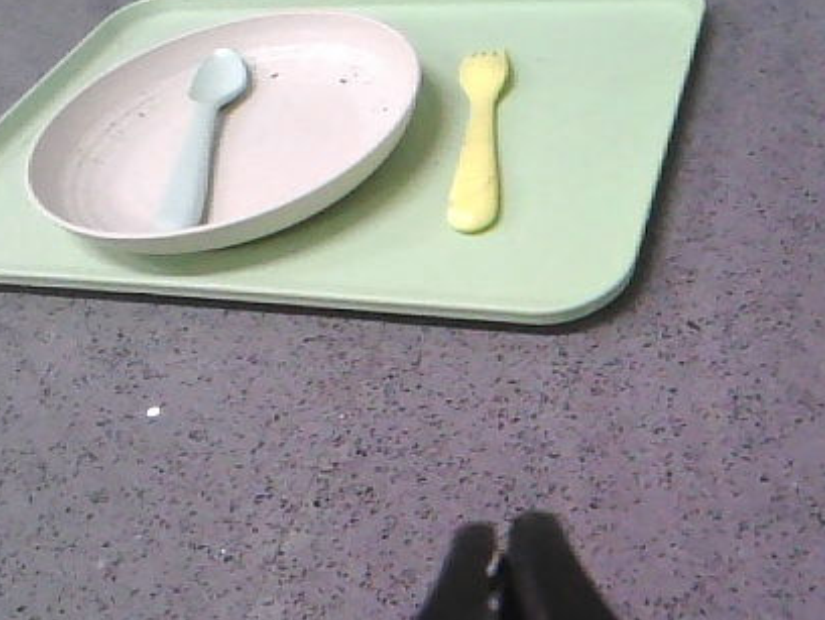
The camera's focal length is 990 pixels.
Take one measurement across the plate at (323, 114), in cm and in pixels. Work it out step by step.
Physical size: about 18.9 cm
Edge pixels: (28, 192), (418, 80)
Size in the image = sqrt((418 - 28)^2 + (192 - 80)^2) = 406 px
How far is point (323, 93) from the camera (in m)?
0.53
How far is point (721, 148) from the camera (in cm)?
44.7
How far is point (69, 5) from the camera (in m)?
0.68
